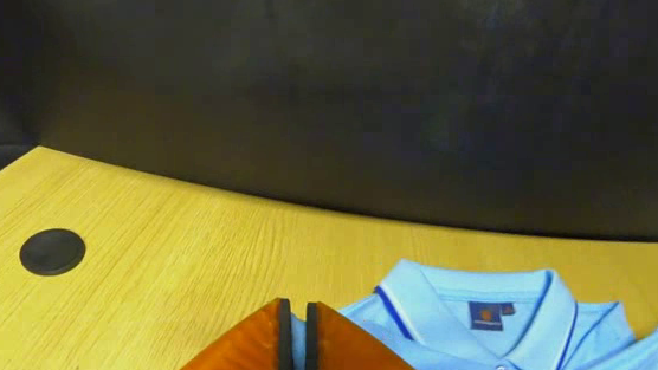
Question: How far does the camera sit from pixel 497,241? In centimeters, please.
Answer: 31.5

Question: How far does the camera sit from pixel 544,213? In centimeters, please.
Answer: 30.4

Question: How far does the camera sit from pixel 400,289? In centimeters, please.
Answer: 25.1

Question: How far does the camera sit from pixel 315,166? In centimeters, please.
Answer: 28.4

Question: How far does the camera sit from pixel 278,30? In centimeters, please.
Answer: 22.1

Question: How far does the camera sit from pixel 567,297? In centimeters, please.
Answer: 24.0

